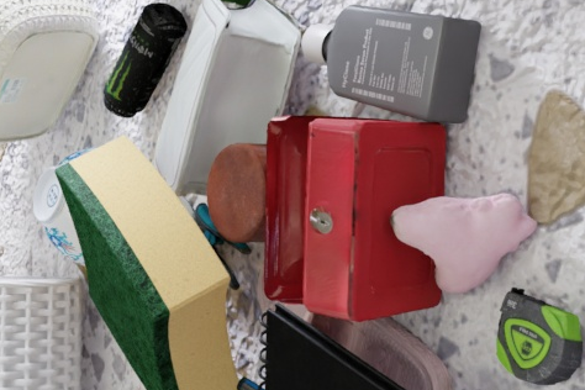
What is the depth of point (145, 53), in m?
1.228
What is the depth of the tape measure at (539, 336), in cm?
82.0
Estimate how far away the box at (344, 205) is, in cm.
90.6
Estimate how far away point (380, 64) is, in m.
0.936
